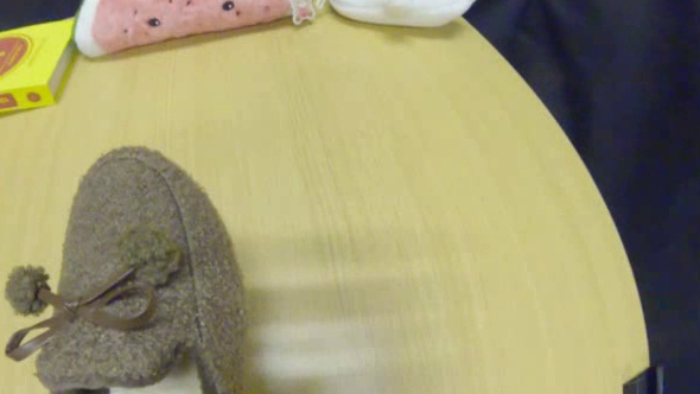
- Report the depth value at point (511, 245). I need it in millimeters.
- 330 mm.
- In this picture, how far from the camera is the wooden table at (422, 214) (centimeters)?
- 33.0 cm.
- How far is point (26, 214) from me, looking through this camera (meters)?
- 0.257 m.
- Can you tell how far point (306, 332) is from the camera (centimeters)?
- 24.7 cm.
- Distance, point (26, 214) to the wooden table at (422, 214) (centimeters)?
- 36.1 cm.
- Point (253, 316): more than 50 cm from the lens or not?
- No.
